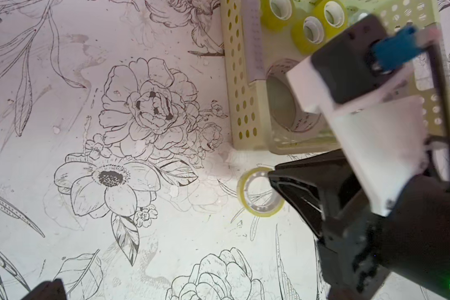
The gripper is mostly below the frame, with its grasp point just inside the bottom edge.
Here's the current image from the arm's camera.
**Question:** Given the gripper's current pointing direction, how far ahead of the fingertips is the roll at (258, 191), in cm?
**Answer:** roughly 20.6 cm

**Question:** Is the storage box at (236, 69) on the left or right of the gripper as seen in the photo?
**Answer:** right

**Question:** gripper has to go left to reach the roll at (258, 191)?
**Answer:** nope

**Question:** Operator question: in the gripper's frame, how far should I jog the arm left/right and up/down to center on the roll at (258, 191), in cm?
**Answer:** 7.3 cm to the right; 11.1 cm down

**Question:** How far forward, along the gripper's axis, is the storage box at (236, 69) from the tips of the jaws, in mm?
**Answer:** roughly 237 mm

